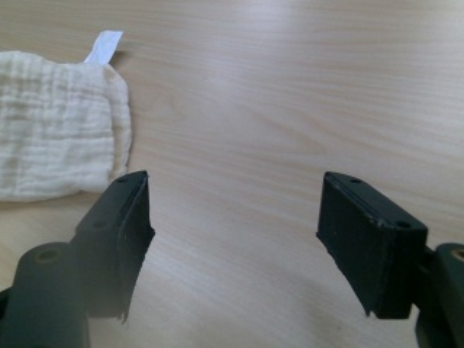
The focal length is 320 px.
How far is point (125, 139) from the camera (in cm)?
21.1
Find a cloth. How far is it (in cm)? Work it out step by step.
Position in the image: (9, 134)
Endpoints: (3, 52), (22, 200)
Span in pixels = √((22 - 3)² + (200 - 52)²) = 149 px
Real span ≈ 9.0 cm
Distance from the camera = focal length · real span / span in pixels = 320 · 9.0 / 149 = 19.3 cm
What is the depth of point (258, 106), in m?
0.21
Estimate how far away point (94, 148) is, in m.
0.21
